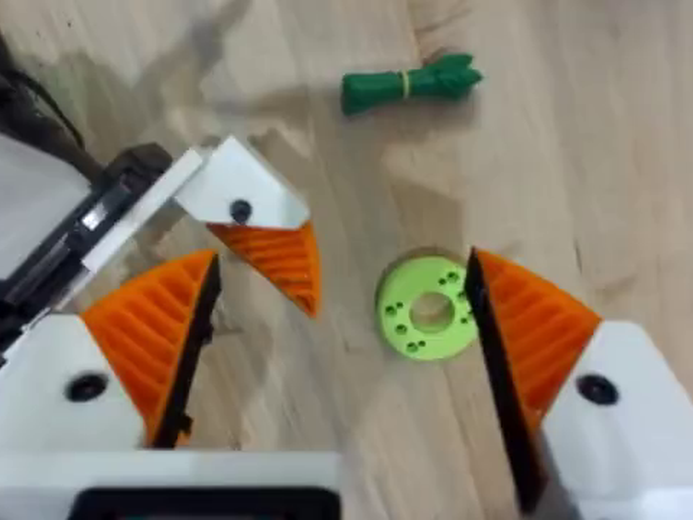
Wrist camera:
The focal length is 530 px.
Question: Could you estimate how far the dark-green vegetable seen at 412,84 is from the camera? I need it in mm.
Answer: 411 mm

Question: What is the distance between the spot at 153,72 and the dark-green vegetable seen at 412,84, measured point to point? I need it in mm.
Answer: 205 mm

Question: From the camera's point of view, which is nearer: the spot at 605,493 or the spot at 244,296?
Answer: the spot at 605,493

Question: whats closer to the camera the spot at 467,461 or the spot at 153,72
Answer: the spot at 153,72

